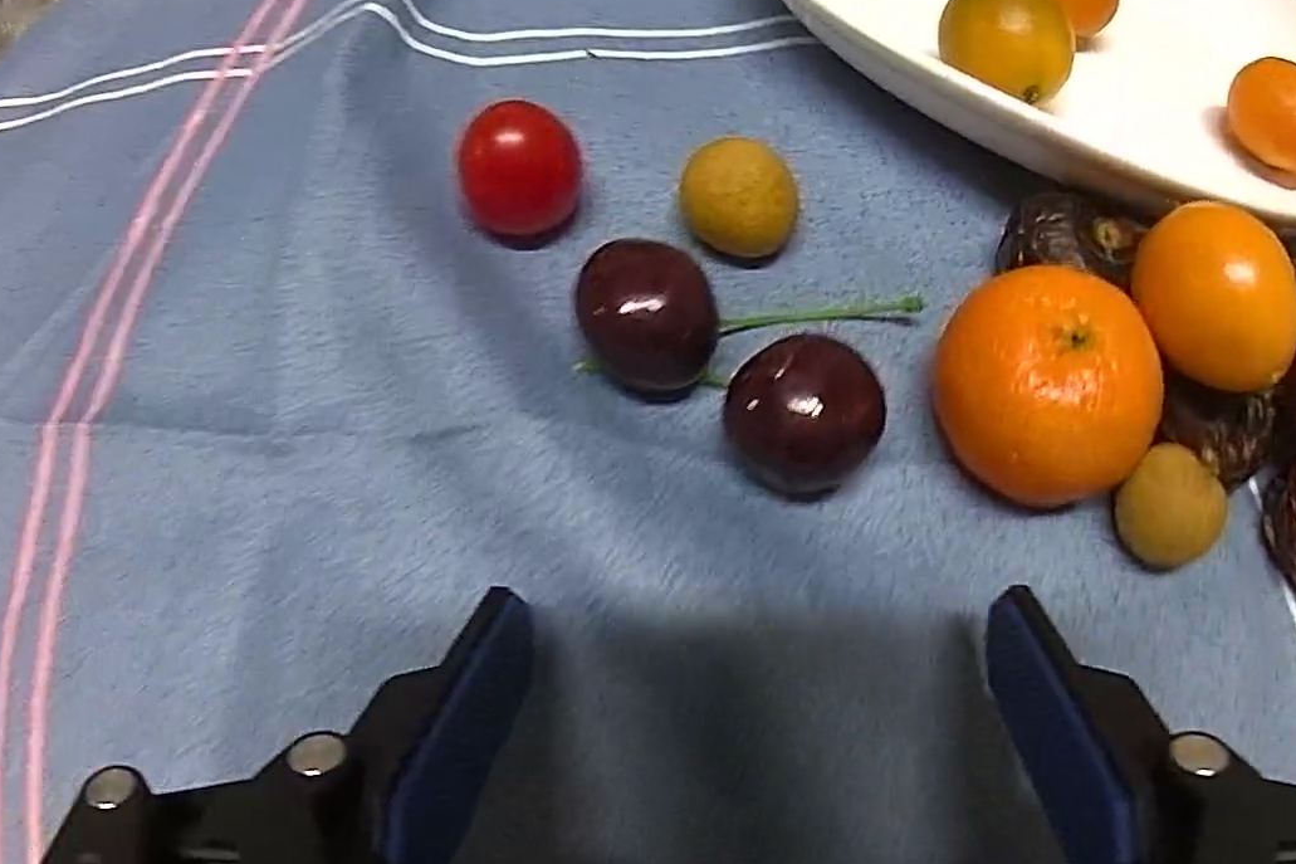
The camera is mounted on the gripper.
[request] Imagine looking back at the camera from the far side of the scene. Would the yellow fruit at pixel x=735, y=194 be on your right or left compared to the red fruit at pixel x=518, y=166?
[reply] left
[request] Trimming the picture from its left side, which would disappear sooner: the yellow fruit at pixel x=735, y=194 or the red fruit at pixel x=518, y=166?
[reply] the red fruit
